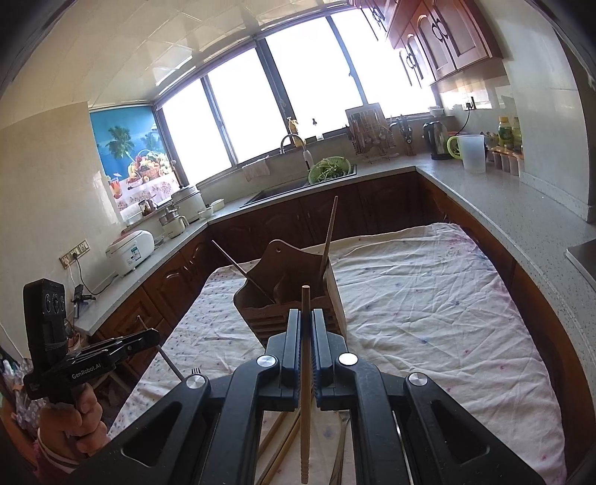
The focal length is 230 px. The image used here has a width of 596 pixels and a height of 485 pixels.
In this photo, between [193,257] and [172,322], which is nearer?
[172,322]

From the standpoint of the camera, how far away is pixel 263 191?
1.87 metres

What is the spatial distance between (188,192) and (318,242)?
3.982 ft

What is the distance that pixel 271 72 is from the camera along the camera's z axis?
1.56 meters

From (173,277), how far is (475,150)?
1689 mm

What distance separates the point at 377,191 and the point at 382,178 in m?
0.08

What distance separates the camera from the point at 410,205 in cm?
121.4

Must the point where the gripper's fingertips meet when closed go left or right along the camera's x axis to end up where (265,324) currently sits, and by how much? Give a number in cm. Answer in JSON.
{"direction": "left", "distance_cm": 6.1}

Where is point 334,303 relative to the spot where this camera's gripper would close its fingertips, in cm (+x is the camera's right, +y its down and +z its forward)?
(4.4, 3.2, 19.4)

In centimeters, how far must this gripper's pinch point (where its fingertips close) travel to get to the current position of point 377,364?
24.3

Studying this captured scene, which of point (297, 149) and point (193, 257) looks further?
point (297, 149)

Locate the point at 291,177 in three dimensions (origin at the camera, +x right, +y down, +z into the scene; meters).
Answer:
(-0.095, -0.651, 1.829)

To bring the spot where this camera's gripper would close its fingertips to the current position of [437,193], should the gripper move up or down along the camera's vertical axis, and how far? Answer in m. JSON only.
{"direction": "up", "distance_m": 0.303}

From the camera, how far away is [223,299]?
62.7 cm

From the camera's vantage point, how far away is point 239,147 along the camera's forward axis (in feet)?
6.58

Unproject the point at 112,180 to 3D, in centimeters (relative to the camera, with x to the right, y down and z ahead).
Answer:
(-163.0, -65.0, 137.8)

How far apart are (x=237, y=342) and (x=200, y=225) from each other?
1351 millimetres

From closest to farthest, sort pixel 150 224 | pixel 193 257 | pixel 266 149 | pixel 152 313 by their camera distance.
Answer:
pixel 152 313 < pixel 193 257 < pixel 150 224 < pixel 266 149

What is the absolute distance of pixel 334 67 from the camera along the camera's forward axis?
1.45m

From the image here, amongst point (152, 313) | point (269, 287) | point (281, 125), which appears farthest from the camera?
point (281, 125)

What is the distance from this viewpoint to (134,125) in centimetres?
156.2

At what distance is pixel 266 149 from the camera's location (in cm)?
196.9

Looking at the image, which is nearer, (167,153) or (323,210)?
(323,210)

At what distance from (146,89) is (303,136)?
1796mm

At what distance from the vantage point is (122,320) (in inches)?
32.94

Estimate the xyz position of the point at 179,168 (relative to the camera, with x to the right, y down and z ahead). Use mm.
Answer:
(-1371, -977, 2156)

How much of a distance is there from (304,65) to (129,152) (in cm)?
178.2
